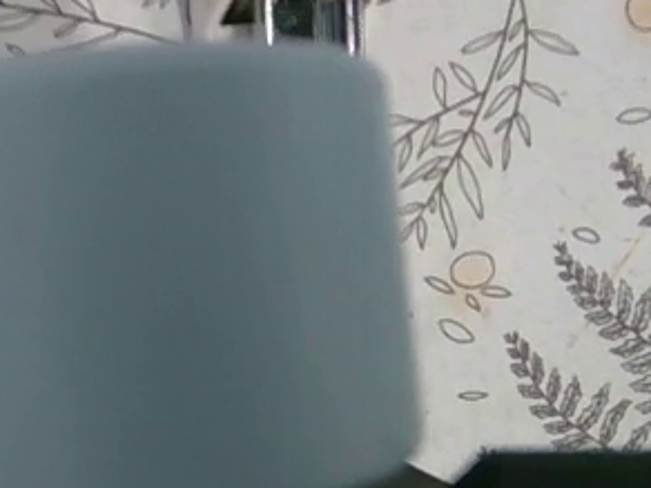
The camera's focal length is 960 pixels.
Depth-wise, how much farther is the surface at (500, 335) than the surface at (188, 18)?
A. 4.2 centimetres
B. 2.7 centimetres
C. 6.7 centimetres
B
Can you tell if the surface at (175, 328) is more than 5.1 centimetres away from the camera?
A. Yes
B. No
A
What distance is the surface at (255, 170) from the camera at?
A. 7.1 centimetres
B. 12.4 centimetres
A
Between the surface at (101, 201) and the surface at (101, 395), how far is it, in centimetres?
1.4 centimetres
